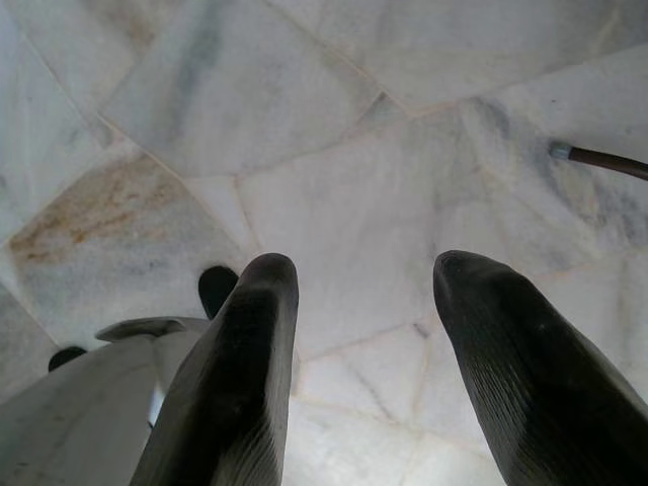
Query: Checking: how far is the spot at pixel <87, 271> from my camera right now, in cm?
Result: 66.4 centimetres.
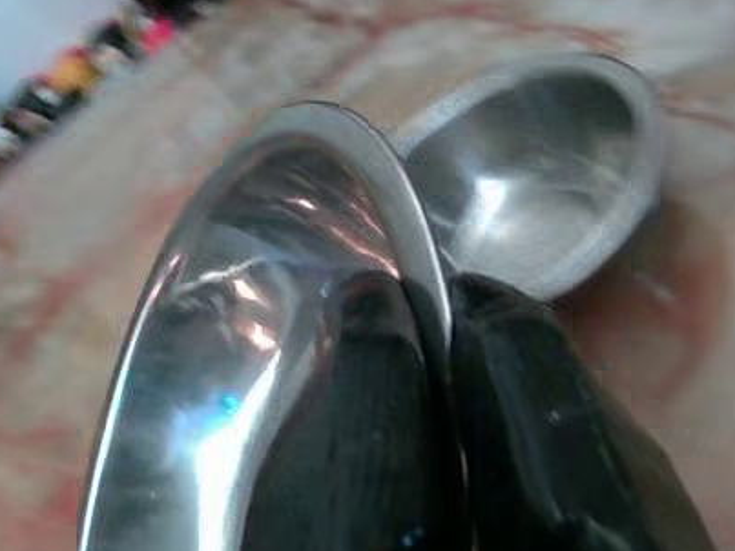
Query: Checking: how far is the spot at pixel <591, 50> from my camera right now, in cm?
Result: 33.0 centimetres.
